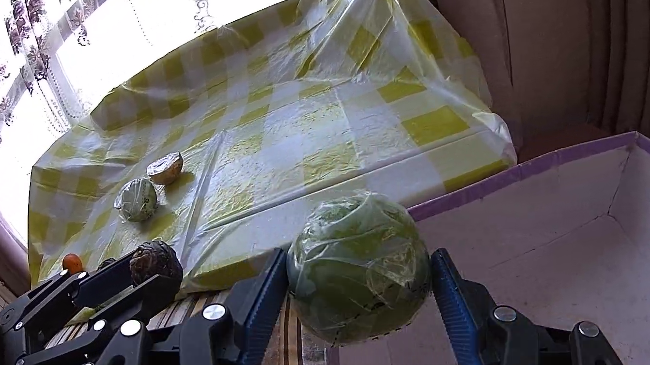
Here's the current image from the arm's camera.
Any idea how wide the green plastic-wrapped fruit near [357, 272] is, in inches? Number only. 2.1
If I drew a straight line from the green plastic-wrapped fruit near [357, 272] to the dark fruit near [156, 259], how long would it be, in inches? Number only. 4.7
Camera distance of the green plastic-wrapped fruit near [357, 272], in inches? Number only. 3.7
